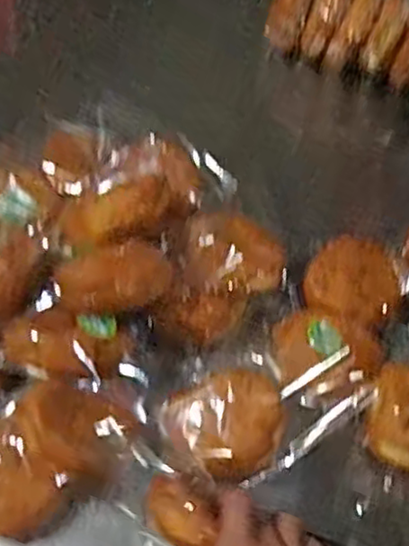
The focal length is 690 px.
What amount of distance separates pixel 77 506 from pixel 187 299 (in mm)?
208

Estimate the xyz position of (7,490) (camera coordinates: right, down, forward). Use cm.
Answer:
(-15.8, 17.5, 55.1)

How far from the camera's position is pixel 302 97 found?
3.172 feet

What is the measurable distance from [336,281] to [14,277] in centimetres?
28.6

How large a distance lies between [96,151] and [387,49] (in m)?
0.375

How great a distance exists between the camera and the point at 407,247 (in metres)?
0.667

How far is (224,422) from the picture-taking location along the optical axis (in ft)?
1.791

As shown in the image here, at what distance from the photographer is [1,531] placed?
546 millimetres

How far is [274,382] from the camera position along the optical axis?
1.853 feet

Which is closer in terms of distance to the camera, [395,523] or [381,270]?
[395,523]

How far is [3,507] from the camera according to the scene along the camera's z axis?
549 millimetres

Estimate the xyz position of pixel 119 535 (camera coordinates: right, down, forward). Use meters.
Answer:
(-0.069, 0.209, 0.533)

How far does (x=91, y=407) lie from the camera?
1.829ft

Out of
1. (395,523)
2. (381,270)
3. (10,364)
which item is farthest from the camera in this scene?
(381,270)

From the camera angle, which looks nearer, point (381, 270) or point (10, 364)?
point (10, 364)

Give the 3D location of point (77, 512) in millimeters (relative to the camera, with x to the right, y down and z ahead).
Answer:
(-102, 192, 544)

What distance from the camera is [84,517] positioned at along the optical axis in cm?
54.2

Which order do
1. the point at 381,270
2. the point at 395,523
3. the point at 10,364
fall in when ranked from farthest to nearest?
the point at 381,270, the point at 10,364, the point at 395,523

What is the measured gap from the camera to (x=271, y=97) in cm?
98.9

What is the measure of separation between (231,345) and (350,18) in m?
0.457

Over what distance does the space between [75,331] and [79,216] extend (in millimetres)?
103

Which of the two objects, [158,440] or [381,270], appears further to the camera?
[381,270]

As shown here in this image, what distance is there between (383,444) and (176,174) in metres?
0.327
